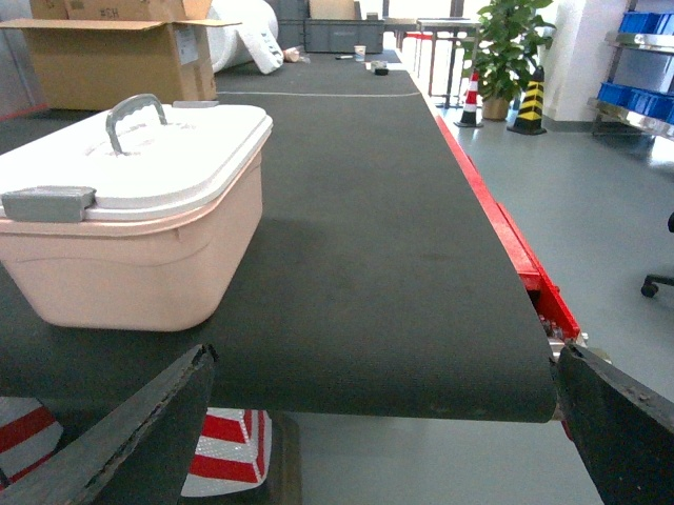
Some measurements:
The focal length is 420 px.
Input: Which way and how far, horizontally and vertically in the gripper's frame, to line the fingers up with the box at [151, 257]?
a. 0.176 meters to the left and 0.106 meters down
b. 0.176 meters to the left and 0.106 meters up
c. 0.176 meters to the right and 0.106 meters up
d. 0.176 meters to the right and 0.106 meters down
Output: a.
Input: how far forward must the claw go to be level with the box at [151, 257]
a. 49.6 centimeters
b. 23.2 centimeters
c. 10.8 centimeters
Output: b.
